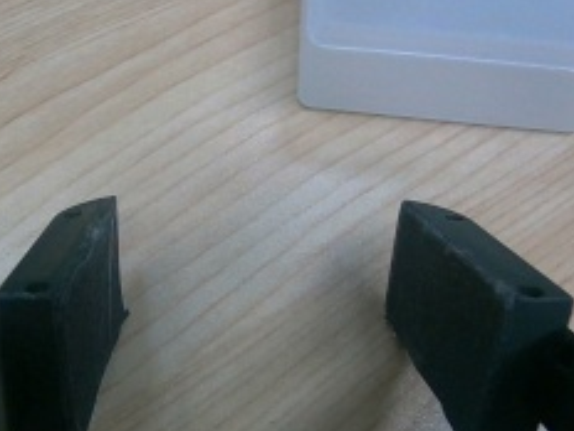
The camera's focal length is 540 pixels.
1. How far off is the point at <119, 70> from whoever took this picture? Roughly is fine.
13cm
2. depth from camera for the point at <481, 414>
Roughly is fine.
8cm
3. The point at <481, 414> to the point at <434, 100>, how far? Roughly is fine.
8cm
4. does the camera sit more than 6cm from the point at <501, 107>
Yes
5. From this vantage point, how far off is the point at <434, 100>? Roughly is fine.
13cm
6. At what distance from the camera does the point at <258, 424> appear? Roughly is fine.
10cm
7. how far the point at <258, 424> from the point at <501, 107>
Roughly is fine.
9cm
8. Looking at this photo, would you say the point at <246, 365> is nearer to the camera than the point at <399, 90>?
Yes
